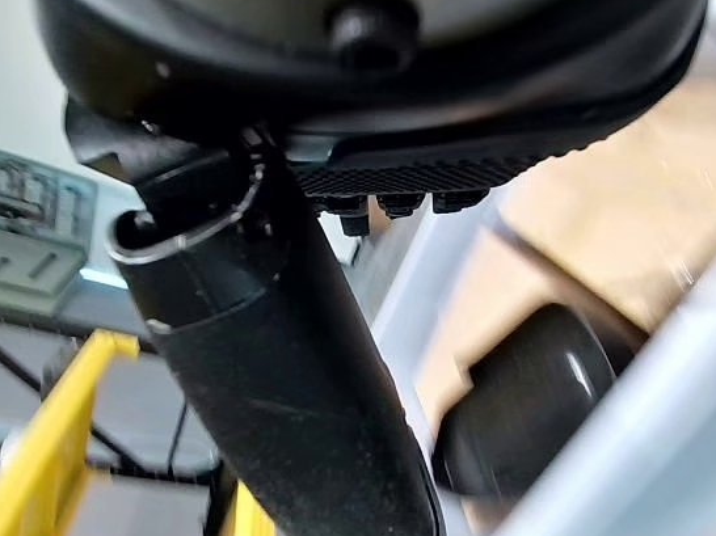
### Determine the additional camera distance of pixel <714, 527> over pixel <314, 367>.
9.1 in

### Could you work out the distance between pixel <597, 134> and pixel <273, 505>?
3.2 in

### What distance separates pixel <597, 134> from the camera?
2.4 in

